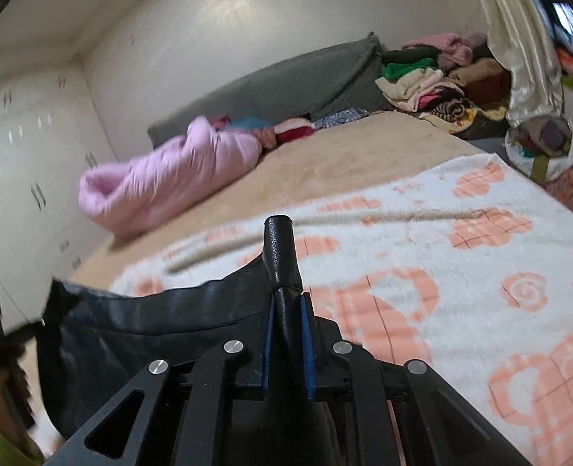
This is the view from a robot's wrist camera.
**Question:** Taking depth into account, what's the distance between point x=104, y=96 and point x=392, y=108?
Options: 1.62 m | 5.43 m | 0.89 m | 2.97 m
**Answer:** 2.97 m

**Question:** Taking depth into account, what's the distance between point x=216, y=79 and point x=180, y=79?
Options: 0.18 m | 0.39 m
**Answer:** 0.39 m

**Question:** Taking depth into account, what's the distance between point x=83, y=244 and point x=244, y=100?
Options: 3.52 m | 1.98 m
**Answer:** 1.98 m

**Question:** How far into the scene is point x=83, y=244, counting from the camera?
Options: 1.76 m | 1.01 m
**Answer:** 1.76 m

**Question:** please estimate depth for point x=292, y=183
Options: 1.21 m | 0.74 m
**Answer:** 0.74 m

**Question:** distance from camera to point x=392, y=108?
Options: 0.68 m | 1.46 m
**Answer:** 1.46 m

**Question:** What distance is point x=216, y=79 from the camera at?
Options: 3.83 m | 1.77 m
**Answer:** 1.77 m

